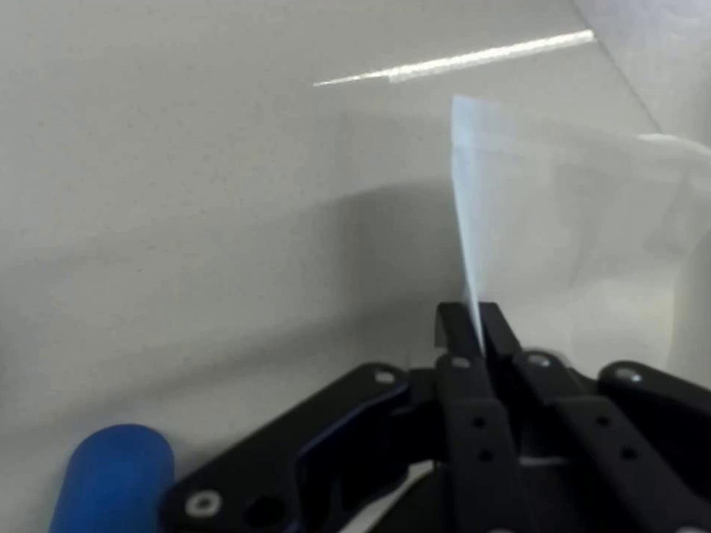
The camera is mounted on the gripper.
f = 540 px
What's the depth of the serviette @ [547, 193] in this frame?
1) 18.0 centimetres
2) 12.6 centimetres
1)

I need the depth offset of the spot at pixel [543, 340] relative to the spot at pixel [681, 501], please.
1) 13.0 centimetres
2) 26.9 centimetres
1)

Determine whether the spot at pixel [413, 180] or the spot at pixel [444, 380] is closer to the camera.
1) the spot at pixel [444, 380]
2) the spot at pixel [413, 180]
1)

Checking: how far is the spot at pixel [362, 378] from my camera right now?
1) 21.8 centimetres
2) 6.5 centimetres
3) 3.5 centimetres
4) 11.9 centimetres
4)

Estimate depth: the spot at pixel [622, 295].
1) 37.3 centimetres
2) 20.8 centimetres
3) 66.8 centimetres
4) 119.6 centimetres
2)

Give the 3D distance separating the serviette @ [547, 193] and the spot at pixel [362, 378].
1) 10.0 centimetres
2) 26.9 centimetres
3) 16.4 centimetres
1)

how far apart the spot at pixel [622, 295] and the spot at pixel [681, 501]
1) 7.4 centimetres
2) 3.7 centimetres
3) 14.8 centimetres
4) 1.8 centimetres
3)

